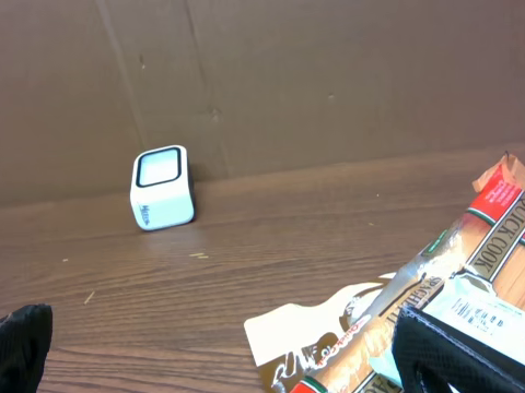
Based on this wrist cam shot, is the packet at (503, 247) left of where the TCP is now? (Y/N)
Answer:
N
So how far away from us is the packet at (503, 247) in this picture?
Answer:
Around 23.9cm.
